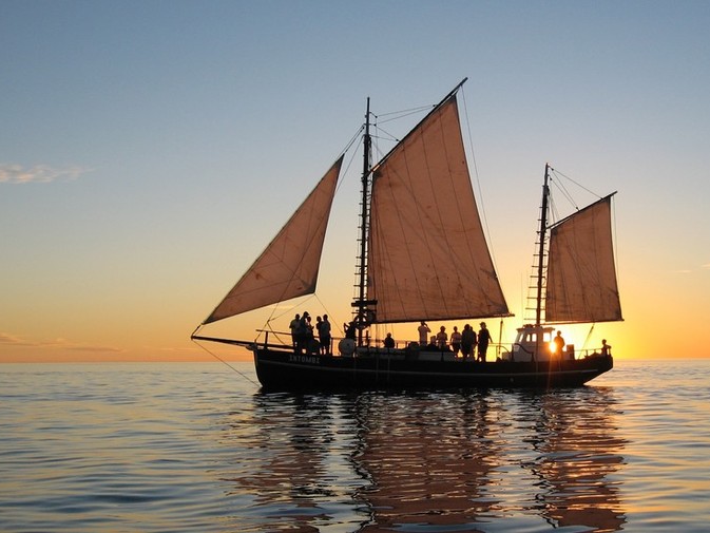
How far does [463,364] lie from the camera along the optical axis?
53.2 m

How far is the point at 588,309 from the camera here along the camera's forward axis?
69.3 meters

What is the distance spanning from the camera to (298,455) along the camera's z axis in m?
21.2

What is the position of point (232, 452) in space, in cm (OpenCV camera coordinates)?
(-292, 443, 2206)

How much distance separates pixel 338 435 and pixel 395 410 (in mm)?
10648

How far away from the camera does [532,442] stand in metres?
23.6

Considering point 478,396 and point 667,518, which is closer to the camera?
point 667,518

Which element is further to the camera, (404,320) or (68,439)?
(404,320)

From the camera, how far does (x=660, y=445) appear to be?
22899 millimetres

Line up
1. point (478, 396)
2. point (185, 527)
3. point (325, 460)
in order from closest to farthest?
point (185, 527) < point (325, 460) < point (478, 396)

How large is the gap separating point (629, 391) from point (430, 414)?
2868 centimetres

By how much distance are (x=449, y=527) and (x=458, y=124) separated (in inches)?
1755

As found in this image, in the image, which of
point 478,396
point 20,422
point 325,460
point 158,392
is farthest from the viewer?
point 158,392

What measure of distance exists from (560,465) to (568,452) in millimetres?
2626

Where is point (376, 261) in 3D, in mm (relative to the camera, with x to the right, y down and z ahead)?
(1239, -311, 54182)

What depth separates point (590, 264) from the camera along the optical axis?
69.1m

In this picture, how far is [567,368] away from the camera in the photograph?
201 feet

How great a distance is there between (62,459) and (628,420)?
62.7ft

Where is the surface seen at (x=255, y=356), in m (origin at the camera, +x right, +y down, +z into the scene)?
(-5.31, 4.80, 49.56)

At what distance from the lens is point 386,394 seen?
1921 inches

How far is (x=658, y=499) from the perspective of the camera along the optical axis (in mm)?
14920

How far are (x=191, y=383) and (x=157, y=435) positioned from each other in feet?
168
